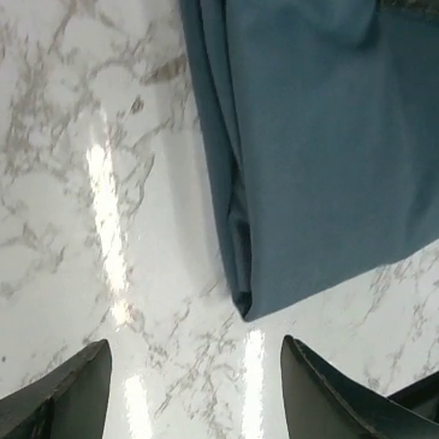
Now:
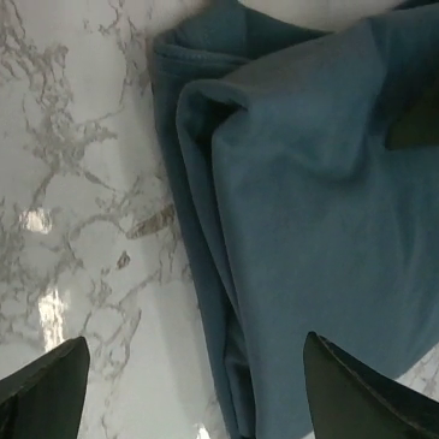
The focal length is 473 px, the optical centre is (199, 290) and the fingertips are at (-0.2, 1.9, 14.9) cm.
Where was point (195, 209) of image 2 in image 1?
[209, 62]
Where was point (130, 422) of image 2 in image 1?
[144, 257]
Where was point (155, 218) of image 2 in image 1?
[168, 66]
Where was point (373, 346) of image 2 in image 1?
[373, 218]
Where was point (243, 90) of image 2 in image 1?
out of view
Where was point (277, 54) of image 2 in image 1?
out of view
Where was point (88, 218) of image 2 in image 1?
[104, 61]
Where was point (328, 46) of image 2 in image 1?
out of view
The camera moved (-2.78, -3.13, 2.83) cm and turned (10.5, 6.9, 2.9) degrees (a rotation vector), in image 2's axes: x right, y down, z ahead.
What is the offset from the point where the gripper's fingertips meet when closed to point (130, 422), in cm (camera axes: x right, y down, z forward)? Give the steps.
In image 1: (144, 257)
Lens distortion: small
Without the rotation = (144, 257) rotated by (-10.5, -6.9, -2.9) degrees = (85, 349)
Disparity in y = 349 - 422 = -73 px
Pixels from centre = 349 - 290 = 59 px
Depth = (focal length * move down - pixels from centre * move ahead) / disparity = (473 * (-3.13) - 59 * 2.83) / (-73) = (-1480.49 - 166.97) / (-73) = -1647.46 / (-73) = 22.6 cm
Right of the camera = (x - centre x) * depth / focal length = (130 - 199) * 22.6 / 473 = -3.3 cm
Down from the camera = (y - centre y) * depth / focal length = (422 - 290) * 22.6 / 473 = 6.3 cm
Offset = (right, down, depth) - fingertips = (-3.3, 6.3, 22.6) - (-0.2, 1.9, 14.9) = (-3.1, 4.4, 7.7) cm
Is that point where the fingertips would close? no
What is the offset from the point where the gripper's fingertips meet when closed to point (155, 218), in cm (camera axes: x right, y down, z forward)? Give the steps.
In image 1: (168, 66)
Lens distortion: small
Without the rotation = (168, 66) rotated by (-10.5, -6.9, -2.9) degrees = (105, 165)
Disparity in y = 165 - 218 = -53 px
Pixels from centre = 165 - 290 = -125 px
Depth = (focal length * move down - pixels from centre * move ahead) / disparity = (473 * (-3.13) - (-125) * 2.83) / (-53) = (-1480.49 - (-353.75)) / (-53) = -1126.74 / (-53) = 21.3 cm
Right of the camera = (x - centre x) * depth / focal length = (155 - 199) * 21.3 / 473 = -2.0 cm
Down from the camera = (y - centre y) * depth / focal length = (218 - 290) * 21.3 / 473 = -3.2 cm
Offset = (right, down, depth) - fingertips = (-2.0, -3.2, 21.3) - (-0.2, 1.9, 14.9) = (-1.8, -5.1, 6.4) cm
Is that point where the fingertips would close? no
